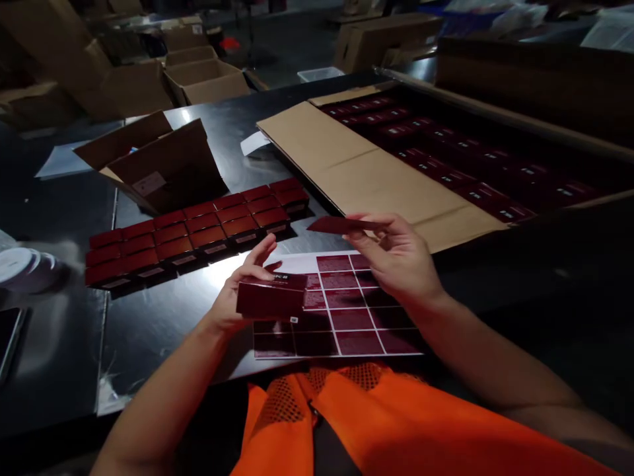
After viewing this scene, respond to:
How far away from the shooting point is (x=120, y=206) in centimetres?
42.3

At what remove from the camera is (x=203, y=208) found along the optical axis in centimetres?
37.7

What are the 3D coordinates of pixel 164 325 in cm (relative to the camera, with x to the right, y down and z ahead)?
(-24.9, 19.5, 29.7)

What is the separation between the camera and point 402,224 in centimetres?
23.6

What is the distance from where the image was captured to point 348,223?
22.9 cm

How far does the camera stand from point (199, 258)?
13.99 inches

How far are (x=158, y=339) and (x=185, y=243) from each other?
208 mm

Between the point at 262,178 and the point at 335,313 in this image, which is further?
the point at 262,178

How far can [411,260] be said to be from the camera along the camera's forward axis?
0.231 m

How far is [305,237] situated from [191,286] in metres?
0.256

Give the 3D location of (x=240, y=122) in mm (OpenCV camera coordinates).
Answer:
(-267, -551, 692)

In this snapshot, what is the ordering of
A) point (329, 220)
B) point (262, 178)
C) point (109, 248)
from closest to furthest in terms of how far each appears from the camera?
point (329, 220) → point (109, 248) → point (262, 178)

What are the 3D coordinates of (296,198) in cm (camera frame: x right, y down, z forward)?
(-4.0, -10.4, 42.1)

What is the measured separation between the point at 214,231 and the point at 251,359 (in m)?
0.269

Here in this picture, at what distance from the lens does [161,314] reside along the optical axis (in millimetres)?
305

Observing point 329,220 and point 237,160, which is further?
point 237,160

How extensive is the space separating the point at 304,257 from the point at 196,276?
0.212m

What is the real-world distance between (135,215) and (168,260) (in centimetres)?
24.3

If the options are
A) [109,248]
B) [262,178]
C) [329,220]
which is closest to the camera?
[329,220]

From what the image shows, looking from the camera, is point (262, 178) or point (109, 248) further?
point (262, 178)

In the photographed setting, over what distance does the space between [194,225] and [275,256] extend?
0.175 m

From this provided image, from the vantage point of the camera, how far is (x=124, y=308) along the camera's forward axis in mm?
298

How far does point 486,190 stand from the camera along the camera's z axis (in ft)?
1.651
